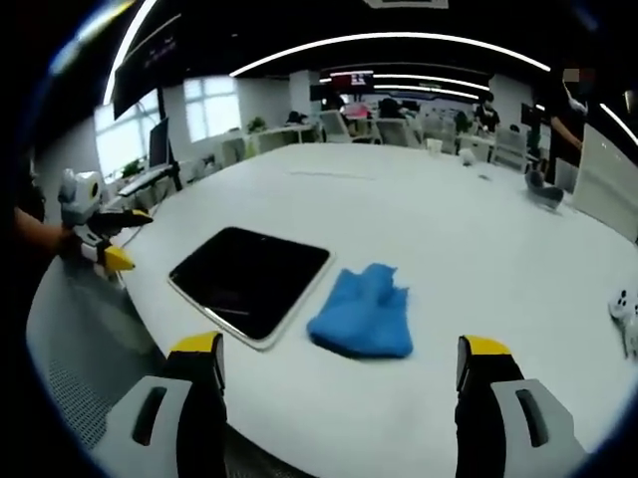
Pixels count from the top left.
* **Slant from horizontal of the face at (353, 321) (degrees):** 9°
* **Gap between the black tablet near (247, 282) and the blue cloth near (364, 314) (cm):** 3 centimeters
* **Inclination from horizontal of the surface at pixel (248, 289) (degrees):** 0°
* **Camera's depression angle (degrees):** 34°
